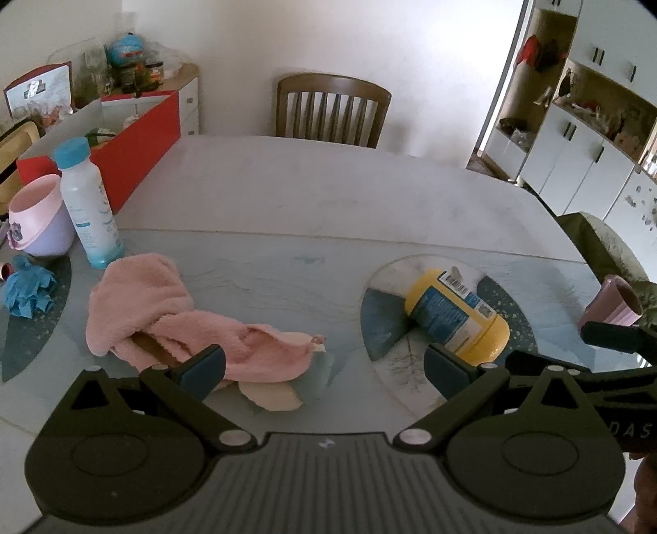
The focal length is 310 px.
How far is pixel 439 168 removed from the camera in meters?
0.632

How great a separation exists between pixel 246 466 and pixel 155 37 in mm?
1381

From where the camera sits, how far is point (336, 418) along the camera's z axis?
0.812 feet

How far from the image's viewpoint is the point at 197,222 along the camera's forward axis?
388 millimetres

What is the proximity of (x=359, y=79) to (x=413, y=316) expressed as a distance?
3.588ft

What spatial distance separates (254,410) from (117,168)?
0.378 metres

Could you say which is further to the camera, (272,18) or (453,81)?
(453,81)

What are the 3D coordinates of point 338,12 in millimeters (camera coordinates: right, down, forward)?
(48, -984, 839)

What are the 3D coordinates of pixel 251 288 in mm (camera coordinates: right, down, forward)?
(-82, 16, 329)

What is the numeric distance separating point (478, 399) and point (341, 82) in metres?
1.231

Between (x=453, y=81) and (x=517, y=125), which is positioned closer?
(x=453, y=81)

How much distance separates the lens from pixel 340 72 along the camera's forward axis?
1038 millimetres

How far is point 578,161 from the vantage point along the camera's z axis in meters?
1.639

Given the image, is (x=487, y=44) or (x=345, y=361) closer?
(x=345, y=361)

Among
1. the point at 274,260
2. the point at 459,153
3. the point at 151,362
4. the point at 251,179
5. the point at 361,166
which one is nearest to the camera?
the point at 151,362

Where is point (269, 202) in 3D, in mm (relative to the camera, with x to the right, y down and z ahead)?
(-84, -107, 442)

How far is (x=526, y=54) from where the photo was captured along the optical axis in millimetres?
1854

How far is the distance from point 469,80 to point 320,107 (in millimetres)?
696

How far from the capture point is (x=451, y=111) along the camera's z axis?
3.900ft

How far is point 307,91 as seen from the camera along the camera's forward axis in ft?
3.392

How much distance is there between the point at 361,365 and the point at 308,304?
0.285ft

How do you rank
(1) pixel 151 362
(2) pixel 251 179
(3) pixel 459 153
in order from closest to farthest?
(1) pixel 151 362
(2) pixel 251 179
(3) pixel 459 153

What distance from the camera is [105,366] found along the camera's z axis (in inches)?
9.15
